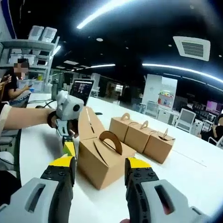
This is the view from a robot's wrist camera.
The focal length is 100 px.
In terms of distance to the camera, which is greater: the upright arched handle near <111, 138> or the spot at <127, 160>?
Answer: the upright arched handle near <111, 138>
In terms of distance to the camera, which is greater: the spot at <134, 169> or the spot at <95, 116>?
Answer: the spot at <95, 116>
In terms of distance to the camera, which is greater: the spot at <61, 66> or the spot at <152, 38>?
Answer: the spot at <61, 66>
In terms of distance to the camera, which is greater: the spot at <116, 81> or the spot at <81, 157>?
Answer: the spot at <116, 81>
